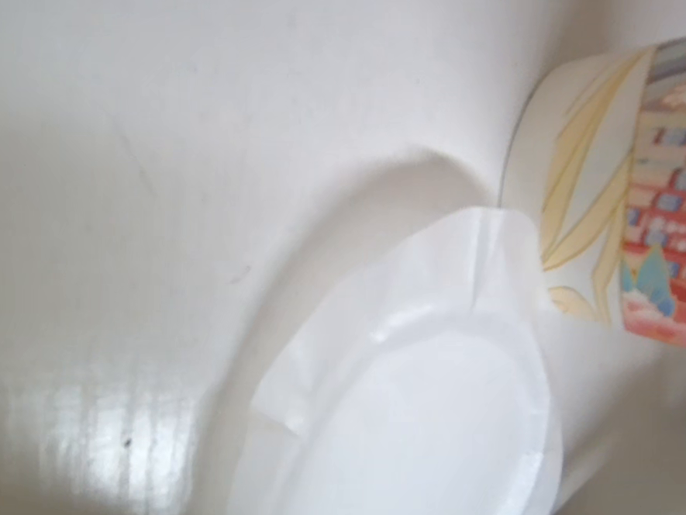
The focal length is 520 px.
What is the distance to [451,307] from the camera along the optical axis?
11.9 centimetres

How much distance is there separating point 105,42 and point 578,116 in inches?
4.00

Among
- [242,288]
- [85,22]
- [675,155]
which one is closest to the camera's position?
[85,22]

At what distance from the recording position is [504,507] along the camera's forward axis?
15.3cm

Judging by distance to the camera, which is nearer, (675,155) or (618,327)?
(675,155)

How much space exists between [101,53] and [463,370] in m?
0.099

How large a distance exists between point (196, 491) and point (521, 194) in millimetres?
95

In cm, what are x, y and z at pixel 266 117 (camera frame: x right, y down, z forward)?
(-1.2, -1.9, 7.9)

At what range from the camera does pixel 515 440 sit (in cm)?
14.9

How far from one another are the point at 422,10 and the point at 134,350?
7.5 cm

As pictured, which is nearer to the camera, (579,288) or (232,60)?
(232,60)

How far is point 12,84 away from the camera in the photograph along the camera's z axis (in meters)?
0.053

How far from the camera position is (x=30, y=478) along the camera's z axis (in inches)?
2.33

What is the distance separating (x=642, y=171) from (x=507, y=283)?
32 millimetres

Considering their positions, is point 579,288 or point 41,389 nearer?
point 41,389

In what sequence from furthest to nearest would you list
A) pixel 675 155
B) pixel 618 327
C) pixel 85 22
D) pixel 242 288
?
pixel 618 327 → pixel 675 155 → pixel 242 288 → pixel 85 22

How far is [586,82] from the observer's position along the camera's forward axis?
0.131 m

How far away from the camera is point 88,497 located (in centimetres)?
6.5

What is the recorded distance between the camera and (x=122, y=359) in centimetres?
6.7

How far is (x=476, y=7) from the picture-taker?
0.115m

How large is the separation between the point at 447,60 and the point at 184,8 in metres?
0.059

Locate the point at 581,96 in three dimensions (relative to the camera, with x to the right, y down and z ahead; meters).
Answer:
(0.049, -0.031, 0.129)

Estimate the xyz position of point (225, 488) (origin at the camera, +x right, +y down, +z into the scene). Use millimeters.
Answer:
(-20, 37, 84)
